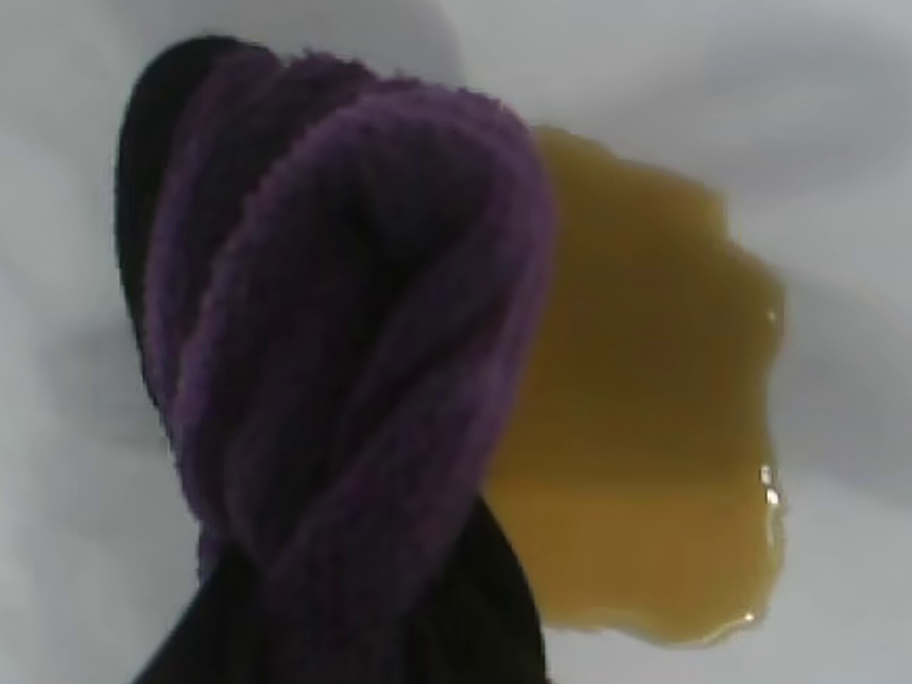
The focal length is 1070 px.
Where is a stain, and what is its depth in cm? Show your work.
Position in the image: (659, 456)
Endpoints: (618, 631), (683, 178)
Size in the image = √((683 - 618)² + (631 - 178)²) = 458 px
Actual size ≈ 6.5 cm
Distance = focal length · actual size / size in the image = 1070 · 6.5 / 458 = 15.2 cm
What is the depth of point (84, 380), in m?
0.185
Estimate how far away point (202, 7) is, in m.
0.160
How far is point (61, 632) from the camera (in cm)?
19.9
